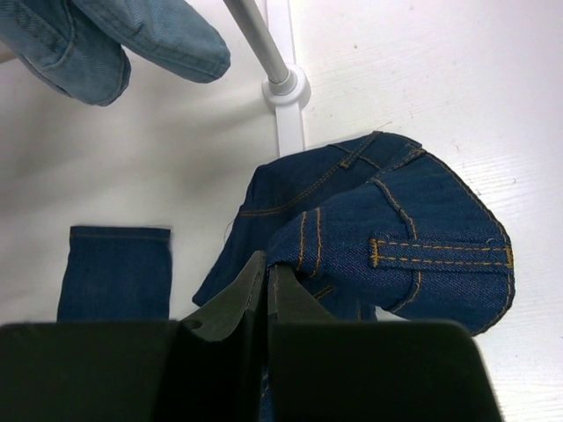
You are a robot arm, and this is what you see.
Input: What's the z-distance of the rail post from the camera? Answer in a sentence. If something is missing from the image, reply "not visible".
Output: The picture puts the rail post at a depth of 33.0 cm.
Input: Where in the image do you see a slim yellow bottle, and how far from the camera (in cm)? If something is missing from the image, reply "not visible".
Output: not visible
